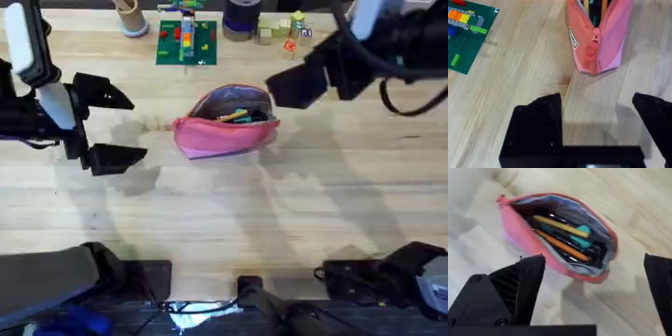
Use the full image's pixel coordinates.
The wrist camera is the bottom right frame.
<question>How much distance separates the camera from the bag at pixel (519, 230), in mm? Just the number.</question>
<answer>369</answer>
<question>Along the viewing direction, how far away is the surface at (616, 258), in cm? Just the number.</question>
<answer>41.6</answer>
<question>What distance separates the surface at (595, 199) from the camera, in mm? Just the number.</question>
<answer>442</answer>
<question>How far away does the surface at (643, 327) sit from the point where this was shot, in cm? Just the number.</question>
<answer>39.1</answer>
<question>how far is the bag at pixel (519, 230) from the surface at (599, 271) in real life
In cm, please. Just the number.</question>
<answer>14.9</answer>
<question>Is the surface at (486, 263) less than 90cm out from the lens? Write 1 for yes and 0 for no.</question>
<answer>1</answer>
